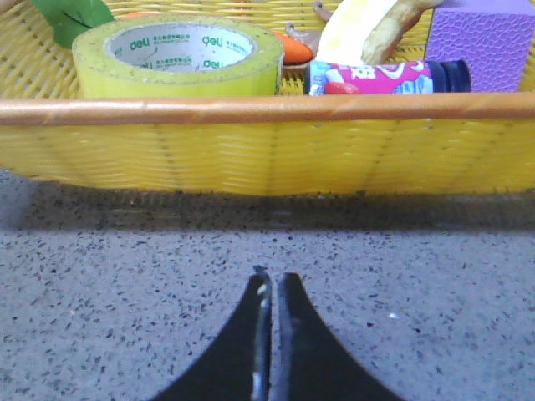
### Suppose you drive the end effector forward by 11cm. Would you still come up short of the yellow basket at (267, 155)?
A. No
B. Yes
A

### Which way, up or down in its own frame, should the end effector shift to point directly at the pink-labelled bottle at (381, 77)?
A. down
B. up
B

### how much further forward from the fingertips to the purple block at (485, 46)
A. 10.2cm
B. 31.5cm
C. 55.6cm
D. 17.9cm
D

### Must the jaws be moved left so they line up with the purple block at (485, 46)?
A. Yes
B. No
B

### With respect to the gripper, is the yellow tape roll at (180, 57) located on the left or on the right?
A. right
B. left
B

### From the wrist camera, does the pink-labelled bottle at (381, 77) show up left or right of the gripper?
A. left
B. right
B

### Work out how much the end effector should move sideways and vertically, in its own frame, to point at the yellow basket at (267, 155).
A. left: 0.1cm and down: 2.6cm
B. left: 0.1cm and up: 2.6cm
B

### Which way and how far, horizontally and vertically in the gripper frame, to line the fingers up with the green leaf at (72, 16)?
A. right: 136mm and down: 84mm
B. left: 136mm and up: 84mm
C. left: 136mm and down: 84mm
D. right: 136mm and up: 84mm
B

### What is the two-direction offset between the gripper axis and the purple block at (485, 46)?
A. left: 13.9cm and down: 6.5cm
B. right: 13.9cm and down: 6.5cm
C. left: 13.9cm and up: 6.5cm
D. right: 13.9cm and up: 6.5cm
D

